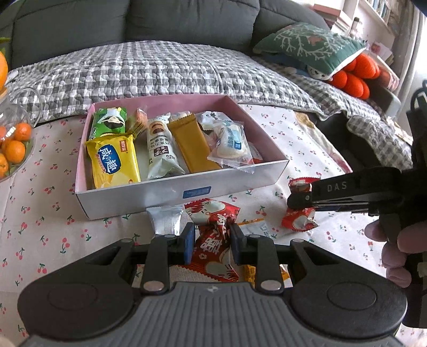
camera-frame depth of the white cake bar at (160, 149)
22.8 cm.
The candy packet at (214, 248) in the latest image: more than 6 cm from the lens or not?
Yes.
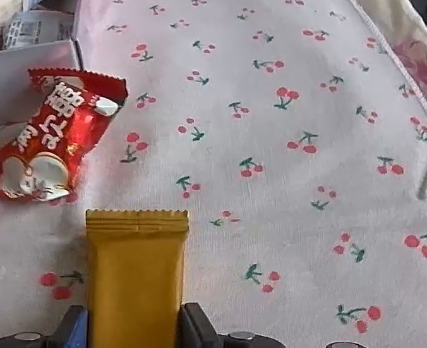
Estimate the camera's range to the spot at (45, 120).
18.9 cm.
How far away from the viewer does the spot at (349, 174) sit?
20.7 cm.
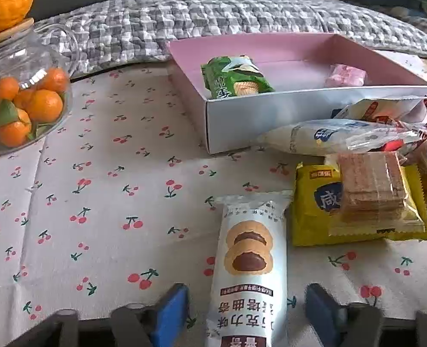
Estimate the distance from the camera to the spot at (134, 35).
39.3 cm.
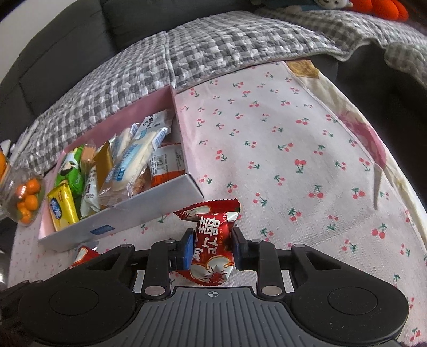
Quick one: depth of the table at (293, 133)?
20.8 cm.
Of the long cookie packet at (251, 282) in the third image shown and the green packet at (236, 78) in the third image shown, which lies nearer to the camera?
The long cookie packet.
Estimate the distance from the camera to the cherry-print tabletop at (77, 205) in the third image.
21.7 cm.
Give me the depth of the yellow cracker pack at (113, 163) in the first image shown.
19.4 cm.
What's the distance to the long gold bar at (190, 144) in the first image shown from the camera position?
23.5 cm.
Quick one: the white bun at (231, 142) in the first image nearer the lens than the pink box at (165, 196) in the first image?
No.
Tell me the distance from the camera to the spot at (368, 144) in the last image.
17.0 cm.
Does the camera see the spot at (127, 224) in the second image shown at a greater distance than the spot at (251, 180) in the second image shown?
No.
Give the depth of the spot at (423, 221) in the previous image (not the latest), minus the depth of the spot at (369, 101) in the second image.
-9.2 cm.
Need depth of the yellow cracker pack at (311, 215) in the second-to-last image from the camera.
17.1 cm.
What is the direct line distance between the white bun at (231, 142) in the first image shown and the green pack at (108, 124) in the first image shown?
15.9 cm.
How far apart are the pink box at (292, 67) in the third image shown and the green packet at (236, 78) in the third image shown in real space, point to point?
17.1 cm.
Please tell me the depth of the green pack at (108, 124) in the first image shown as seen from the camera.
22.8 cm.
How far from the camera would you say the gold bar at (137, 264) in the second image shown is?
12.8 cm.
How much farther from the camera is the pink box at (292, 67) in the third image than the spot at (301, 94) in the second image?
15.2 cm.
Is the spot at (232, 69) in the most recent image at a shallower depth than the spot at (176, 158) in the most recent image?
No.
